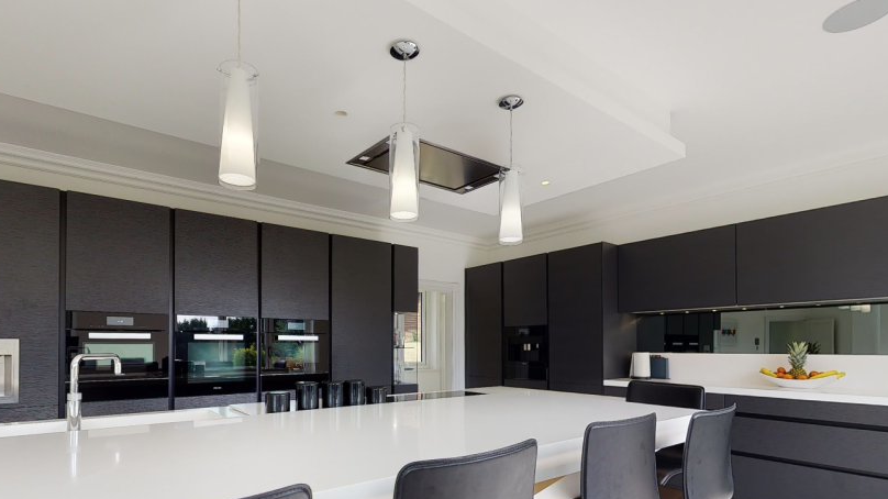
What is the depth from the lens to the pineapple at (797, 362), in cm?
353.9
